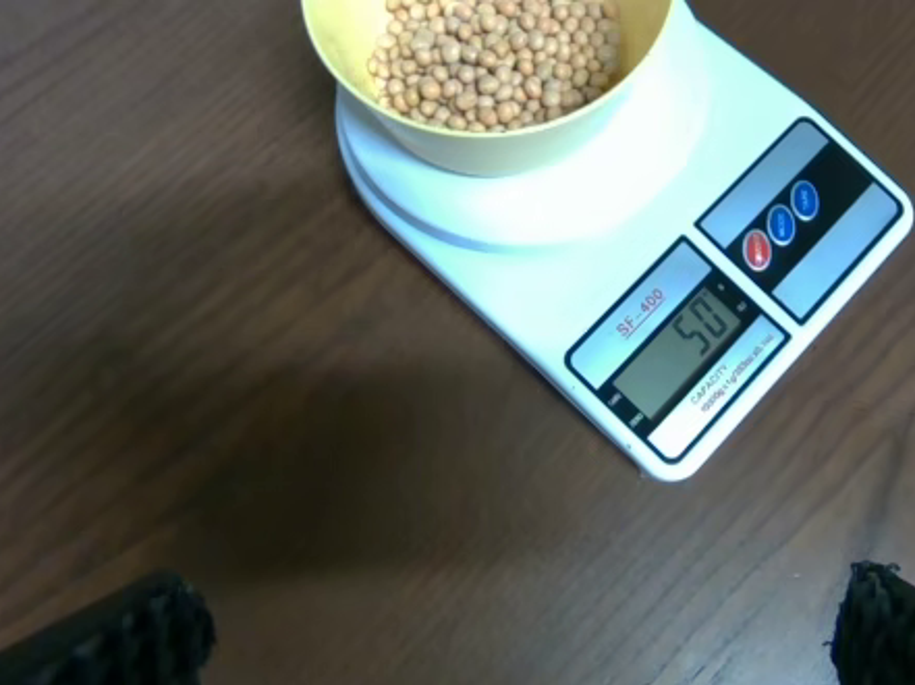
Imagine wiping the image blank with a sideways stroke beginning at the right border. Does the display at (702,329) vanish ahead of the centre point?
Answer:
Yes
Suppose the robot wants the display to leave its view as fast as possible. Should it rotate the camera right or left?
Answer:
Left
